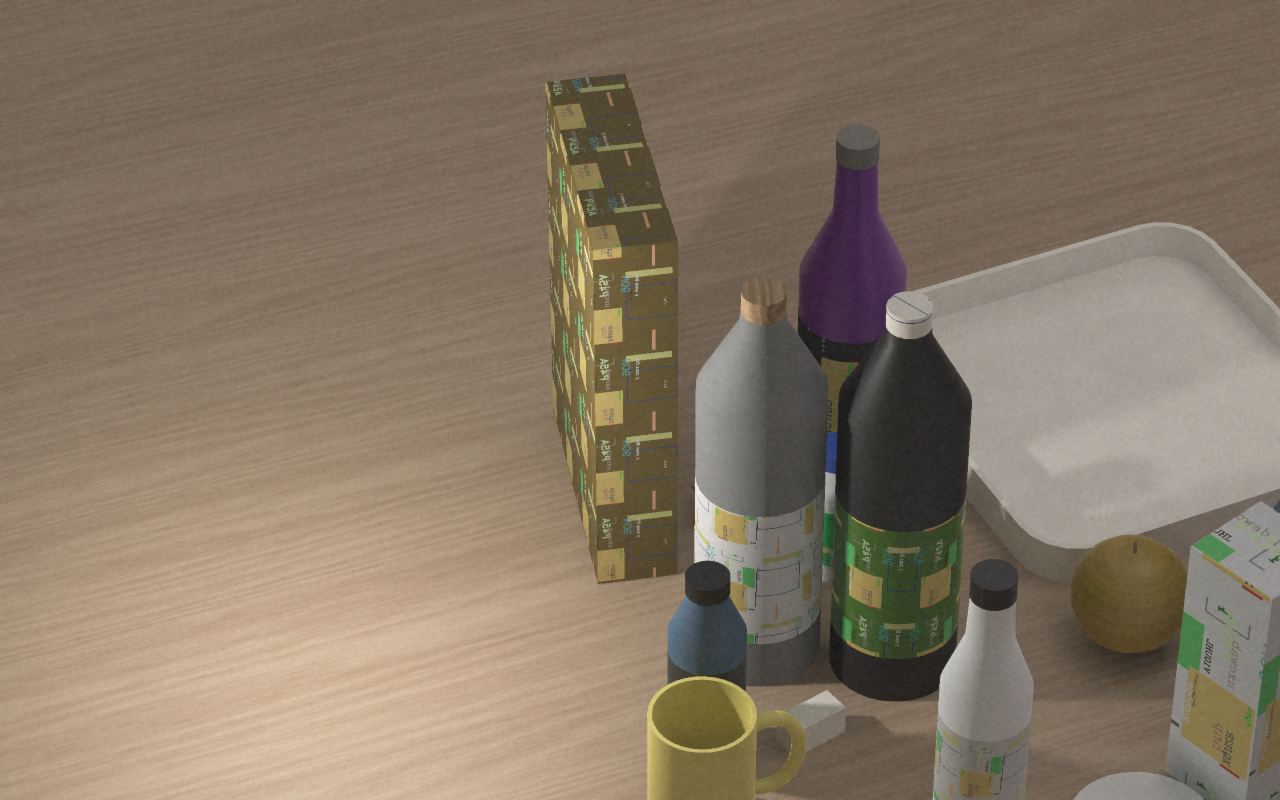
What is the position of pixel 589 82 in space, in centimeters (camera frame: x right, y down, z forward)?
(-3.5, -22.3, 275.1)

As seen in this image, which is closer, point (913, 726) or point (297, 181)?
point (913, 726)

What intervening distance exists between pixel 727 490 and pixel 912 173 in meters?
0.641

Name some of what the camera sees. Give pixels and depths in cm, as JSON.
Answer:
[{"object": "bottle", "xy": [765, 481], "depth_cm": 258.8}]

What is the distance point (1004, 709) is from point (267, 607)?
22.59 inches

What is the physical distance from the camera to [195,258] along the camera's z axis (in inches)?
121.58

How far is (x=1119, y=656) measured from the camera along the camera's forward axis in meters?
2.729

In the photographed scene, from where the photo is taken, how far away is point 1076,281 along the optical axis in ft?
10.024

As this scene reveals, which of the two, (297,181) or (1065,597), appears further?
(297,181)

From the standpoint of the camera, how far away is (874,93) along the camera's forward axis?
3.260 meters

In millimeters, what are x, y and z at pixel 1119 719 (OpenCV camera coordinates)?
(328, 219, 2680)

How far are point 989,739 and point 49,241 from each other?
982 millimetres

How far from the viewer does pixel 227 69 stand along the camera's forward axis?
3.291 meters

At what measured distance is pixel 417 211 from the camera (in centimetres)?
313.5

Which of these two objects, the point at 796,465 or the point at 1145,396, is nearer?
the point at 796,465

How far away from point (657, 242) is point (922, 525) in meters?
0.257

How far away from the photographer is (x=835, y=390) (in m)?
2.789

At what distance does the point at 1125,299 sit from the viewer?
3.037m
